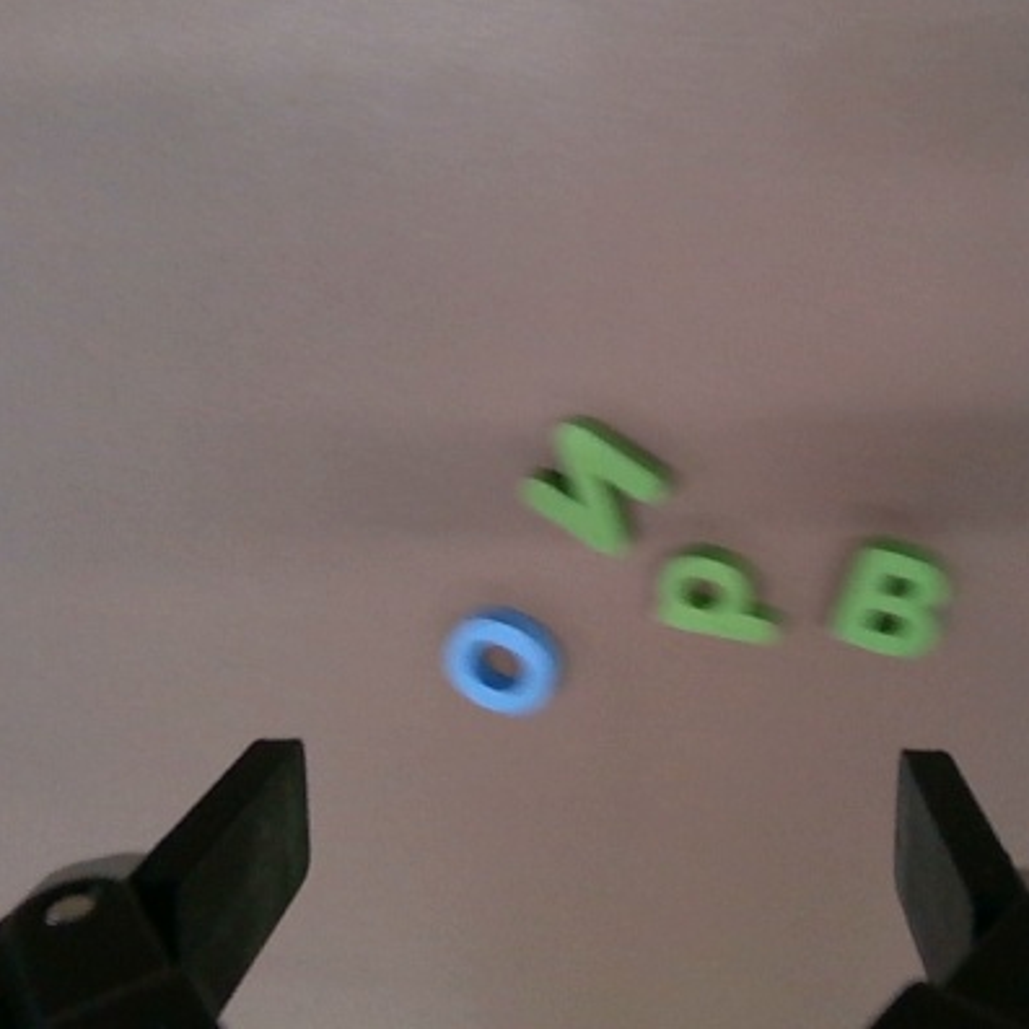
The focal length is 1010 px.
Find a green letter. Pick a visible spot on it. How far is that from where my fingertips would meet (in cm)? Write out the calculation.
Where the fingertips would meet: pixel (603, 798), depth ~ 16.4 cm
Green letter: pixel (898, 589), depth ~ 27.7 cm
Forward = object depth - fingertip depth = 27.7 - 16.4 = 11.3 cm
Right of the fingertips ~ 7.4 cm
Down from the fingertips ~ -1.5 cm
Distance = sqrt(forward**2 + right**2 + down**2) = sqrt(11.3**2 + 7.4**2 + (-1.5)**2) = 13.6 cm
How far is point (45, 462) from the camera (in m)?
0.320
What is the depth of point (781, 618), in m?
0.290
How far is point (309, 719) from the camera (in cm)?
33.7
